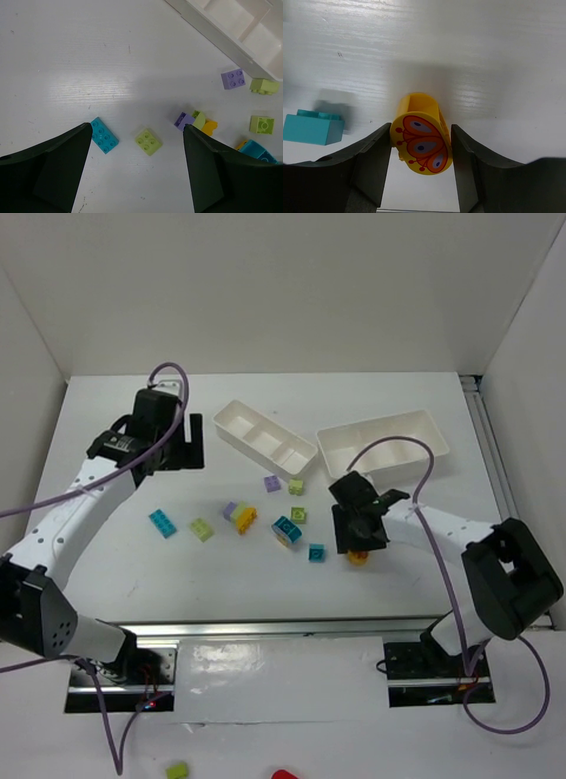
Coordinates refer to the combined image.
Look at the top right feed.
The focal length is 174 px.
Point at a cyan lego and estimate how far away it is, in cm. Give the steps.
Location: (313, 128)
Endpoints: (311, 144), (316, 111)
Size in pixels = sqrt((316 - 311)^2 + (144 - 111)^2) = 33 px
Real size ≈ 2.6 cm
Depth = focal length * real size / size in pixels = 174 * 2.6 / 33 = 13.7 cm
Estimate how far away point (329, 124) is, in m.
0.13
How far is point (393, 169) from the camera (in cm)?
18.9
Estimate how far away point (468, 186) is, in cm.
8.2
